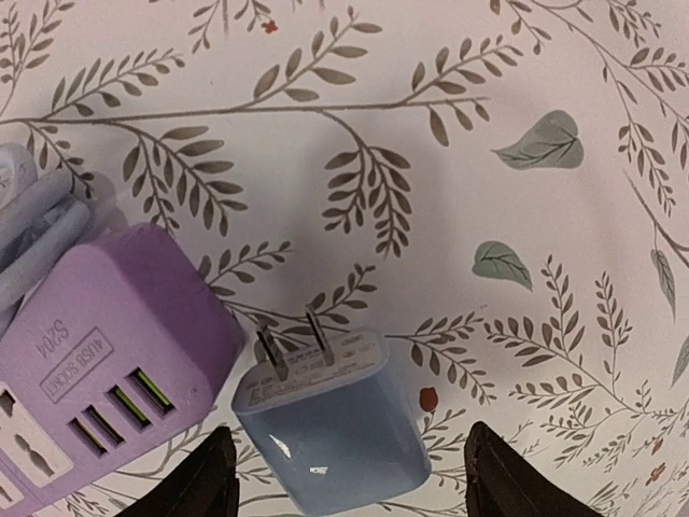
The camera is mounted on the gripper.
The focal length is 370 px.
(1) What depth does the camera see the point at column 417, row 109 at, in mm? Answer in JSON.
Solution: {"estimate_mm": 91}
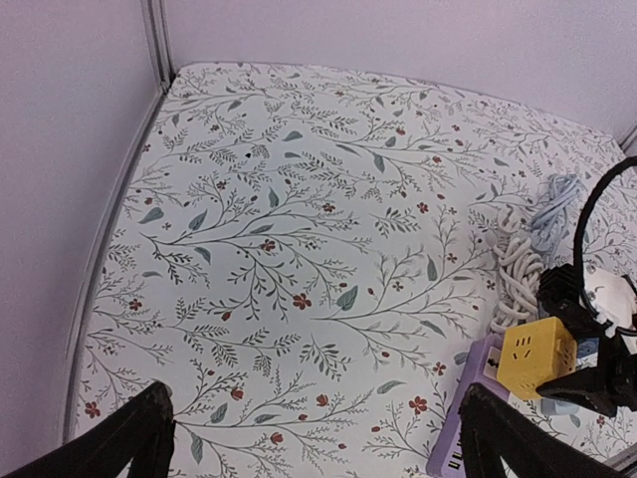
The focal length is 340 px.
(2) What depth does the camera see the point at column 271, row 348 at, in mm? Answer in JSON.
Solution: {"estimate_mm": 320}
